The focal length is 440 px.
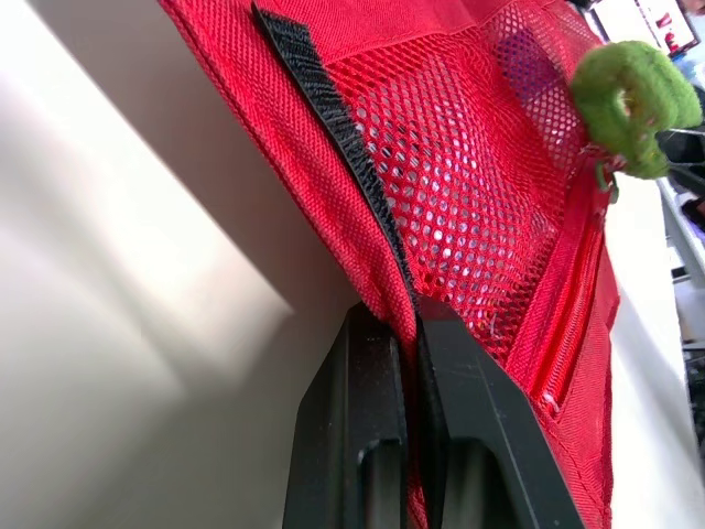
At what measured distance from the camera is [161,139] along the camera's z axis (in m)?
0.088

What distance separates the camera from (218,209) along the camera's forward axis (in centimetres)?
9.2

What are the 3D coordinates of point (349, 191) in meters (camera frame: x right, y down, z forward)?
(-0.001, -0.012, 0.073)

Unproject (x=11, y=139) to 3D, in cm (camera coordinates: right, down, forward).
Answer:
(-5.7, -2.1, 7.1)

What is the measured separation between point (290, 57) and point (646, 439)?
261 millimetres

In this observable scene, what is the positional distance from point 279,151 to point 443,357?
4.2 centimetres

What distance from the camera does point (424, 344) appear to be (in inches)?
2.75

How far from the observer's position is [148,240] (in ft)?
0.264

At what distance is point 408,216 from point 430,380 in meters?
0.046

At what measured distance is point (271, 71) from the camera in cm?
7.4

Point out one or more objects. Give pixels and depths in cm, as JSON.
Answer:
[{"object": "black strip", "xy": [321, 104], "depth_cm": 7.7}]

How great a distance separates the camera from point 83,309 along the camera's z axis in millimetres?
71

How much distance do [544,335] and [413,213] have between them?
61 millimetres

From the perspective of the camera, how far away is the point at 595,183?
0.676ft

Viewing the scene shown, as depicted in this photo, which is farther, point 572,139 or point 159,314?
point 572,139

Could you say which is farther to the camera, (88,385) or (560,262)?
(560,262)

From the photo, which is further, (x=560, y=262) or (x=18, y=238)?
(x=560, y=262)

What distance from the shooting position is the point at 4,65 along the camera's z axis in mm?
73
